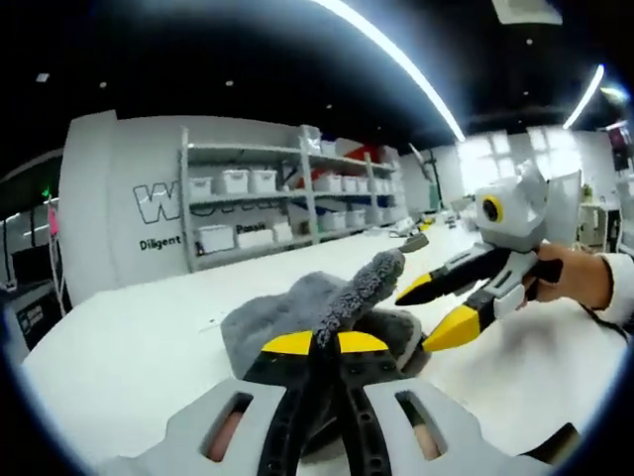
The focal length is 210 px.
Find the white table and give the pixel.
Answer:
(128,347)

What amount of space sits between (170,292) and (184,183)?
1494 millimetres

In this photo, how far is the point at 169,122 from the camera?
1.906 metres

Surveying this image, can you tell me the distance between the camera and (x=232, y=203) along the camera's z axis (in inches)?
100.27

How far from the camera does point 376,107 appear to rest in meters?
3.168

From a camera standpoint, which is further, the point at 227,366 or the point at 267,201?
the point at 267,201

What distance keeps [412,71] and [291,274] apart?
2729 millimetres

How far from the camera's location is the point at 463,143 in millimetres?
4512

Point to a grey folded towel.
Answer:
[298, 308]

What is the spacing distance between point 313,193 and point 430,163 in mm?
1528

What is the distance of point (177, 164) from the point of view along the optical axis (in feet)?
6.726

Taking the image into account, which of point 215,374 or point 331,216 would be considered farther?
point 331,216

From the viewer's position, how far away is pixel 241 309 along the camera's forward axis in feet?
0.693

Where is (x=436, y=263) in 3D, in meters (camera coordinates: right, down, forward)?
(0.297, 0.068, 0.481)

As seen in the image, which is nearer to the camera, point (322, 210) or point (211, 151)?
point (211, 151)

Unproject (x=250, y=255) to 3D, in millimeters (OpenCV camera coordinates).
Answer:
(-934, 243, 2661)

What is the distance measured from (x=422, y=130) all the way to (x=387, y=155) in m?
1.128

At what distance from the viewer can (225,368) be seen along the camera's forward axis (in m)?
0.184

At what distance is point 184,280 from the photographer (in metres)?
0.649
